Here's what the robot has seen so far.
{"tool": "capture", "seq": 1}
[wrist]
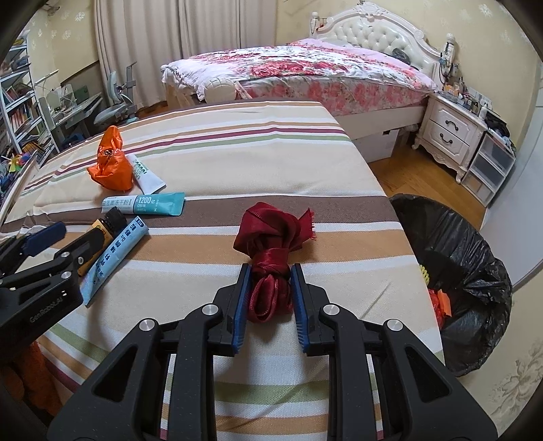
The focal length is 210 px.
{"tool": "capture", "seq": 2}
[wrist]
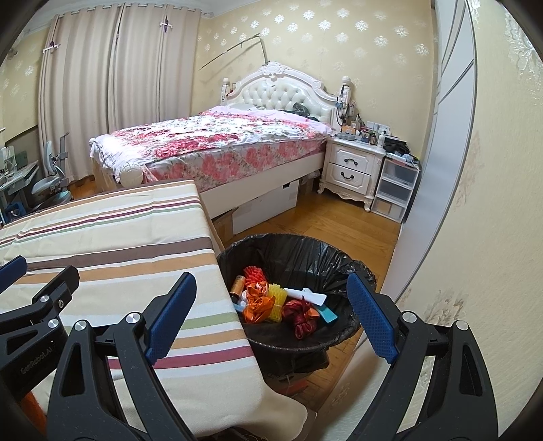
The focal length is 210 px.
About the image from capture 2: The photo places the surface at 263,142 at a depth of 112.9 cm.
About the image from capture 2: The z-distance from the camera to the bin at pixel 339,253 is 39.8 cm.
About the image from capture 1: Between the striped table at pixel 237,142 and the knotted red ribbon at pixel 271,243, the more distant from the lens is the striped table.
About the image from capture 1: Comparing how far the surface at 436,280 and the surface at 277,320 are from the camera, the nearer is the surface at 277,320.
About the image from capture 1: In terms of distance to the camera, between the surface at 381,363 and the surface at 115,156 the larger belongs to the surface at 115,156.
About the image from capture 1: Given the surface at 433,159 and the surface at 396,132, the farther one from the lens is the surface at 433,159.
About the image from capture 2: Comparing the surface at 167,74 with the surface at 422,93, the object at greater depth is the surface at 167,74.
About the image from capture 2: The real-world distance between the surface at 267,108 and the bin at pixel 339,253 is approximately 237.4 cm.
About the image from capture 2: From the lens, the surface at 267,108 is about 230.1 cm away.
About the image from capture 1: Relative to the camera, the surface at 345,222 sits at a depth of 15.0 cm.
